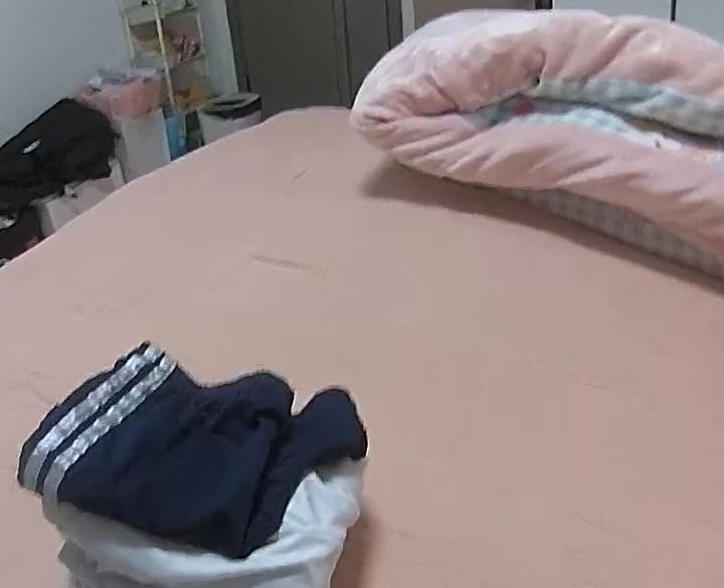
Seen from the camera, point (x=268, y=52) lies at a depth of 2825mm.
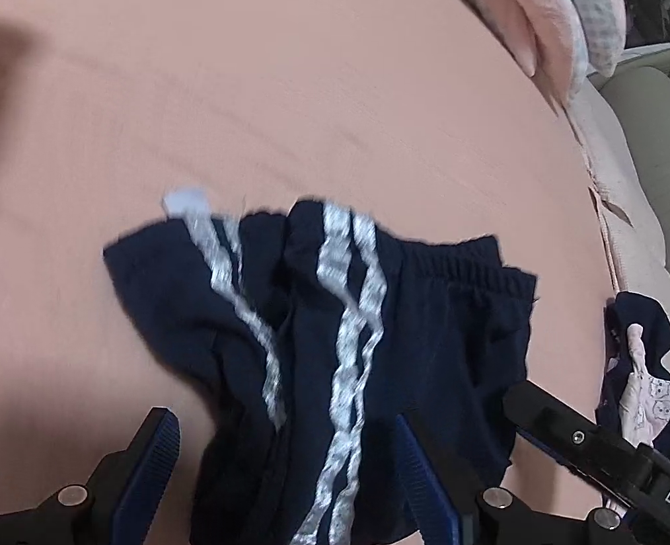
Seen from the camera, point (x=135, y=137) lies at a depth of 134mm.
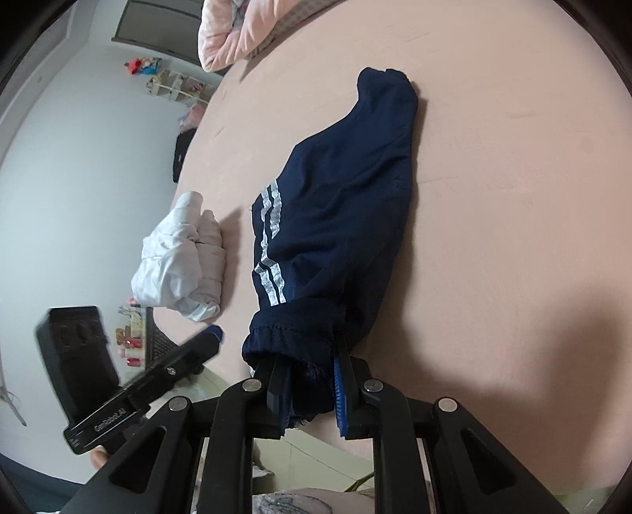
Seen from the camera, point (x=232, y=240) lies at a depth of 352mm.
